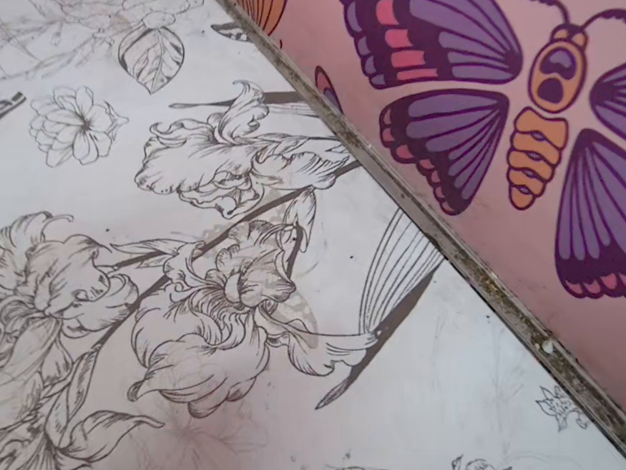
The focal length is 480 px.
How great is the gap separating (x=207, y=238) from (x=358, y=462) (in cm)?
12.5

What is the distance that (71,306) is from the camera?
0.212 meters

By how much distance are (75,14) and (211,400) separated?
0.282 metres

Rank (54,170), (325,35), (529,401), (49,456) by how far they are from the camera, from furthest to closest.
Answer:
(325,35) → (54,170) → (529,401) → (49,456)

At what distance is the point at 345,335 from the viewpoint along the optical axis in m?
0.232

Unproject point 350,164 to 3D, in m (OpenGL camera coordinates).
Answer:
(0.019, 0.038, -0.297)

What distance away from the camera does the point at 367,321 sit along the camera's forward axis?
24.0 cm

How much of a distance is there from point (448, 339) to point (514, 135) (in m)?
0.113

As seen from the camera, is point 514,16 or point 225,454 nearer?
point 225,454

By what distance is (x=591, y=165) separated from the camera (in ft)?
0.847

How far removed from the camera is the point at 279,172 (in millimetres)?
283

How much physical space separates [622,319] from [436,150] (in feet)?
0.436

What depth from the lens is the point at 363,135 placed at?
37.6 centimetres

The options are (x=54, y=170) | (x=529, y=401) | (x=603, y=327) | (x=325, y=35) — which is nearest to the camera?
(x=529, y=401)

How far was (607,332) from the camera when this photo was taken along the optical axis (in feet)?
0.920

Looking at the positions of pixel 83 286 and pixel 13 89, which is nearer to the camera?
pixel 83 286

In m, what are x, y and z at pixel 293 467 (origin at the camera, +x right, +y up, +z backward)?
(-0.009, -0.089, -0.193)

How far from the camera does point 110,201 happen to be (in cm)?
25.0

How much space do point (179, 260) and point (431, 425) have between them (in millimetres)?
138

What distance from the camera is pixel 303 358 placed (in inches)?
8.72

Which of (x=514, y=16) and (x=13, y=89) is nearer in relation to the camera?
(x=514, y=16)

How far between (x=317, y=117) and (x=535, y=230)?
5.50 inches

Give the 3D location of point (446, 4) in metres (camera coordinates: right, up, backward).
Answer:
(0.069, 0.115, -0.287)
